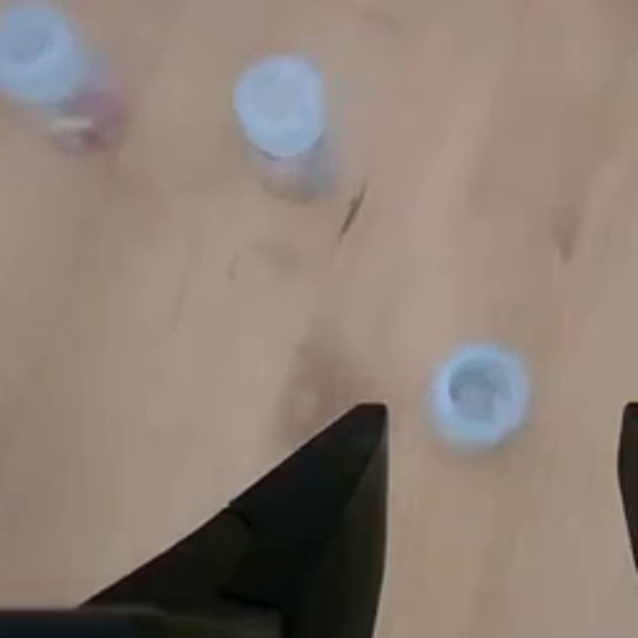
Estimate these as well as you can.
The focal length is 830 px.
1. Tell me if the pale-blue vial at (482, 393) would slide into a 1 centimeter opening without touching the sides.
No.
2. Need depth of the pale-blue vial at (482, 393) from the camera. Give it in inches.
10.8 inches.
